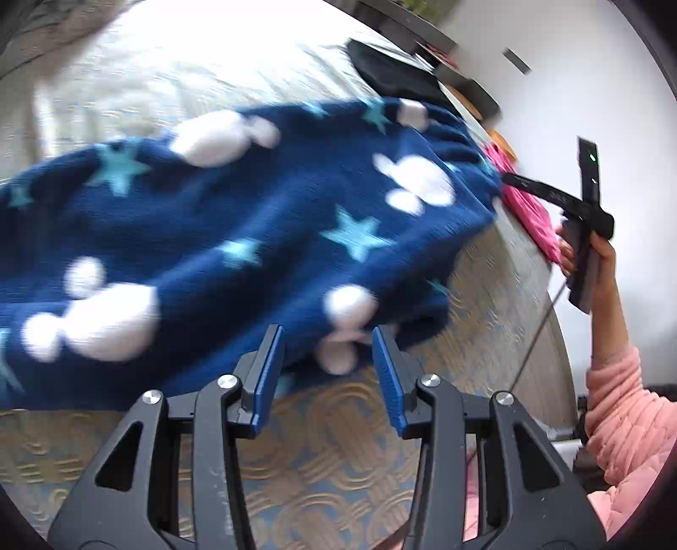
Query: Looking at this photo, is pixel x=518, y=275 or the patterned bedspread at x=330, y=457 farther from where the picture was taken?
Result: Pixel x=518, y=275 is deeper.
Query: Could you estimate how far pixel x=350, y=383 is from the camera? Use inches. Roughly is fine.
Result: Roughly 7 in.
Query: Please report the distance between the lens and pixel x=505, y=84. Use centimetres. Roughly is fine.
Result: Estimated at 123 cm.
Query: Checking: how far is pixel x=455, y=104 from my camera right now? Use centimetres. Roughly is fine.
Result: I'd say 57 cm.
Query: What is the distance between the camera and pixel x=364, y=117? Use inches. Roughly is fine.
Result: The depth is 10 in.
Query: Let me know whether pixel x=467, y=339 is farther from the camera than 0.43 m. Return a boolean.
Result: false
